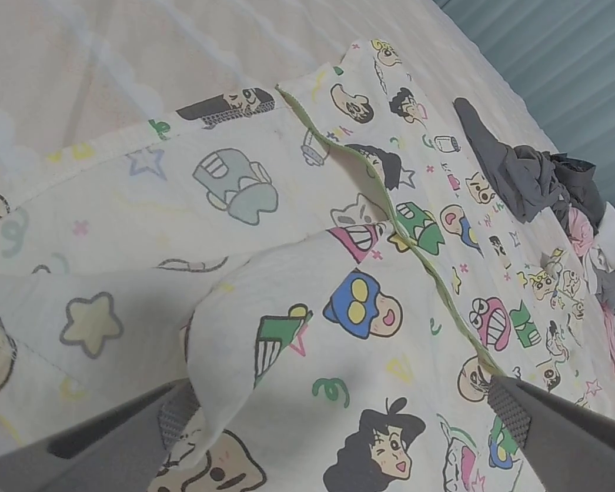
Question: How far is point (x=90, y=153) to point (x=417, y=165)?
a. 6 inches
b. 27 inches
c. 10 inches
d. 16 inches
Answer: c

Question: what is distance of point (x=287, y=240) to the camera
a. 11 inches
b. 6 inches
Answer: b

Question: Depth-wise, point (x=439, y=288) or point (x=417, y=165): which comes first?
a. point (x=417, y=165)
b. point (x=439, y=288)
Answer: b

